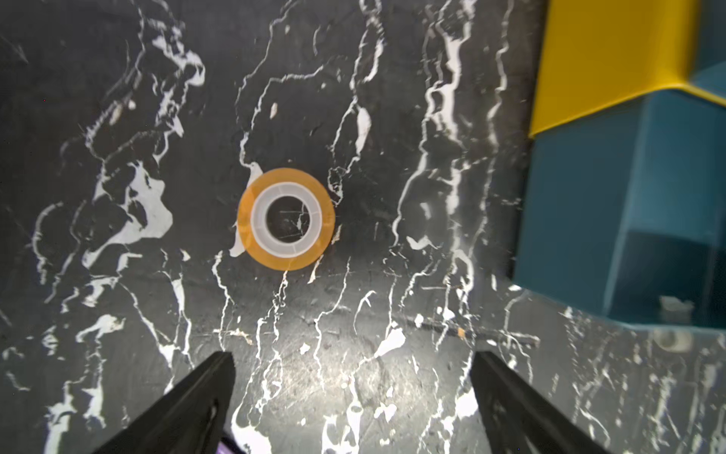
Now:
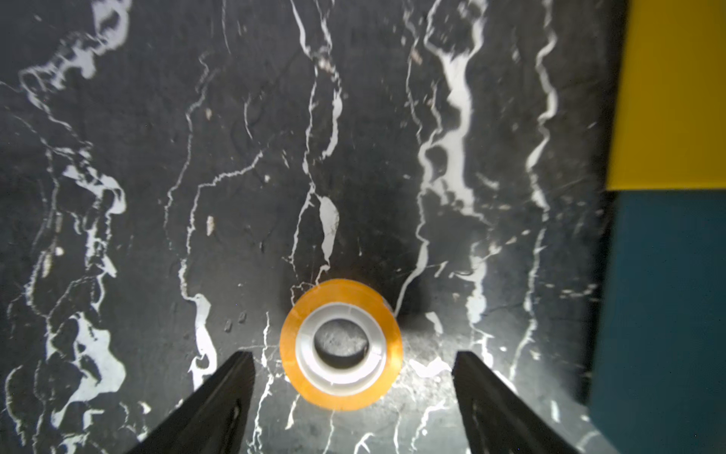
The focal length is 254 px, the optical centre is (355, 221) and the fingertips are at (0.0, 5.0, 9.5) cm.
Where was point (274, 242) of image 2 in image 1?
[321, 133]
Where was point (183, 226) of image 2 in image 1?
[252, 106]
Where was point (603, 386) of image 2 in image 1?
[523, 266]
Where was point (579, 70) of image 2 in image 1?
[518, 67]
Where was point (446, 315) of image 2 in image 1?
[433, 206]
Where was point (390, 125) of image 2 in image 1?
[411, 71]
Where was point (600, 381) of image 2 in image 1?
[521, 262]
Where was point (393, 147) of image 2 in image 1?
[411, 85]
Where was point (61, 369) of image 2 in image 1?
[106, 211]
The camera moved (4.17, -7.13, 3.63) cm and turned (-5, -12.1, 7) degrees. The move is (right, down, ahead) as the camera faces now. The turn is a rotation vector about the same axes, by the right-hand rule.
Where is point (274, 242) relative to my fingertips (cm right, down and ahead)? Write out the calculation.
Match in image 1: (321, 133)
Lens distortion: small
With the camera's turn undone = (321, 133) rotated by (5, 12.1, -7) degrees = (362, 110)
Disparity in y = 110 − 242 = -132 px
Pixels from centre = 110 − 221 = -111 px
Depth = (focal length × move down − pixels from centre × move ahead) ÷ disparity = (254 × (-7.13) − (-111) × 3.63) ÷ (-132) = (-1811.02 − (-402.93)) ÷ (-132) = -1408.09 ÷ (-132) = 10.7 cm
Right of the camera = (x − centre x) × depth ÷ focal length = (274 − 355) × 10.7 ÷ 254 = -3.4 cm
Down from the camera = (y − centre y) × depth ÷ focal length = (242 − 221) × 10.7 ÷ 254 = 0.9 cm
From the fingertips = (right, down, depth) − fingertips = (-3.4, 0.9, 10.7) − (0.0, 5.0, 9.5) = (-3.4, -4.1, 1.2) cm
Between the fingers? no
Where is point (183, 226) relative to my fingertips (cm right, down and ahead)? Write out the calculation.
Match in image 1: (252, 106)
Lens distortion: small, but non-square pixels can throw off triangulation
Depth ≈ 11.5 cm
Right of the camera = (x − centre x) × depth ÷ focal length = (183 − 355) × 11.5 ÷ 254 = -7.8 cm
Down from the camera = (y − centre y) × depth ÷ focal length = (226 − 221) × 11.5 ÷ 254 = 0.2 cm
From the fingertips = (right, down, depth) − fingertips = (-7.8, 0.2, 11.5) − (0.0, 5.0, 9.5) = (-7.8, -4.8, 2.0) cm
Between the fingers? no
